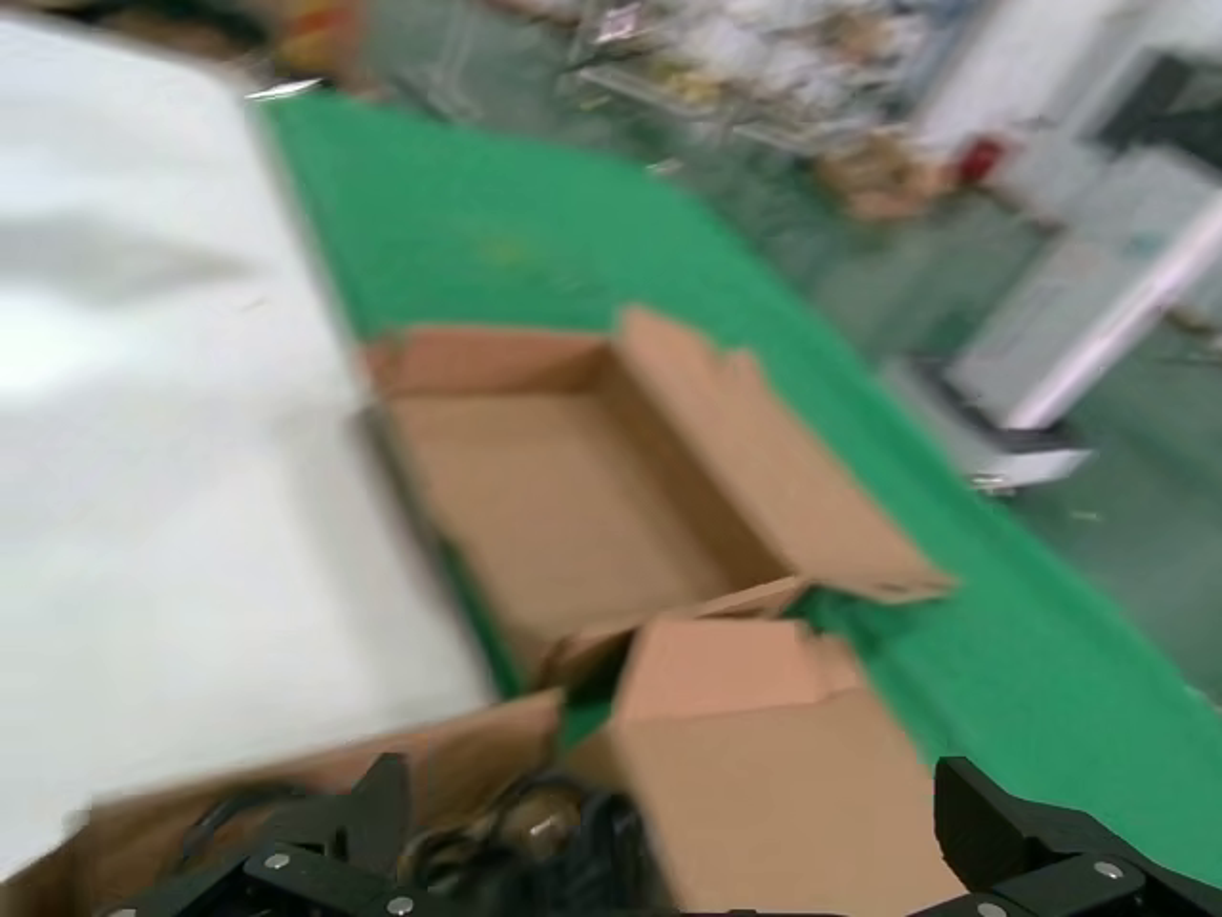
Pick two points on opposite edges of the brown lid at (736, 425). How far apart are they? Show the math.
Real span ≈ 31.2 cm
Edges: (634, 310), (895, 602)
Span in pixels = √((895 - 634)² + (602 - 310)²) = 392 px
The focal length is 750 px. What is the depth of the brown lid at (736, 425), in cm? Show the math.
Distance from the camera = focal length · real span / span in pixels = 750 · 31.2 / 392 = 59.7 cm
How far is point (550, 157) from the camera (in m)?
0.98
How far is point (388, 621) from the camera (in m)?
0.39
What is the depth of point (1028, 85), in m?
5.24
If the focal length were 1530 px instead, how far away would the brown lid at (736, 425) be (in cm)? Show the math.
Distance from the camera = focal length · real span / span in pixels = 1530 · 31.2 / 392 = 121.8 cm
